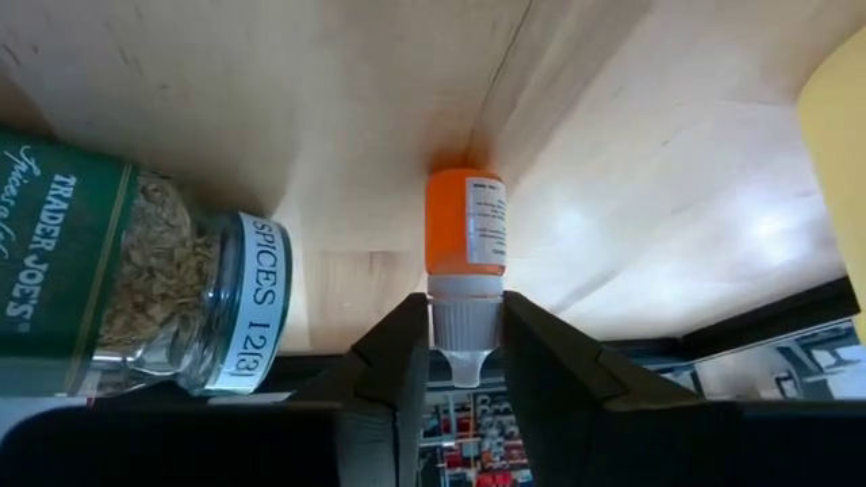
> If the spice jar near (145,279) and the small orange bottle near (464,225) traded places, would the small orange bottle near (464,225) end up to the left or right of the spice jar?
left
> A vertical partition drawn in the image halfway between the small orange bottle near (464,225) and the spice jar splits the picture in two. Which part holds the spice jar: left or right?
left
